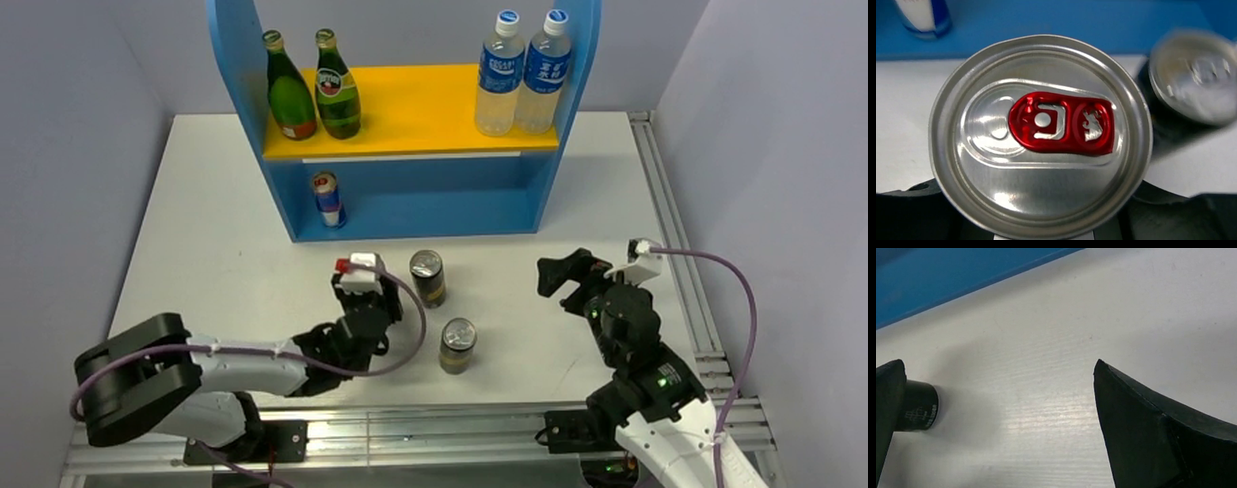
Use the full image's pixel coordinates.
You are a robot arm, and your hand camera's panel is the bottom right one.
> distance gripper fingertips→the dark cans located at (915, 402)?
The dark cans located at (915, 402) is 226 millimetres away.
